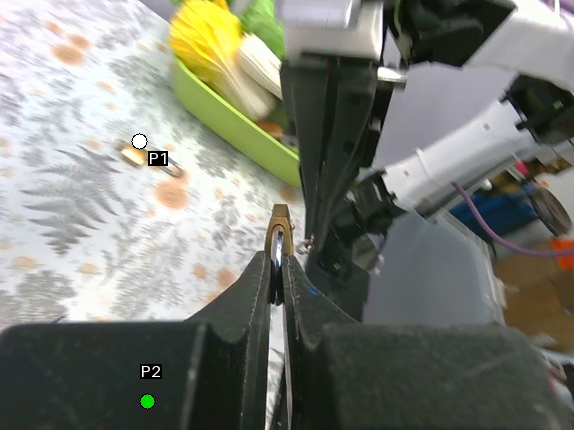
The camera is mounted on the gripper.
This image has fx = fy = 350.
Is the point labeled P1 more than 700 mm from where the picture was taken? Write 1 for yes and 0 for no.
0
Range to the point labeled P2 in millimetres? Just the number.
32
